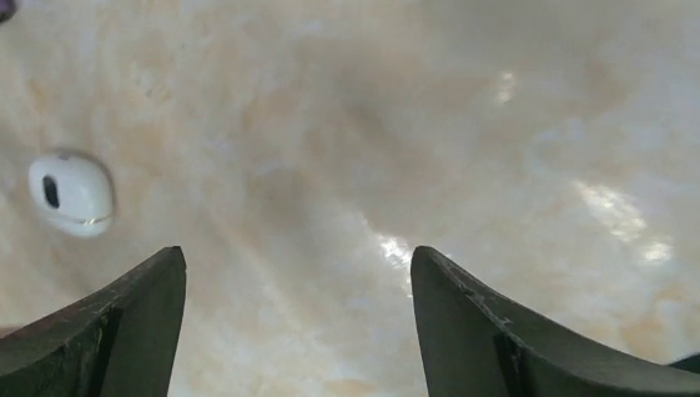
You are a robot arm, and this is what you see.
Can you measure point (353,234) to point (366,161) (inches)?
1.4 inches.

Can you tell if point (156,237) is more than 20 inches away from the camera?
No.

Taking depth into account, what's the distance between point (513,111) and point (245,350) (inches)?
7.7 inches.

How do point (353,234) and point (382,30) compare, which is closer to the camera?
Point (382,30).

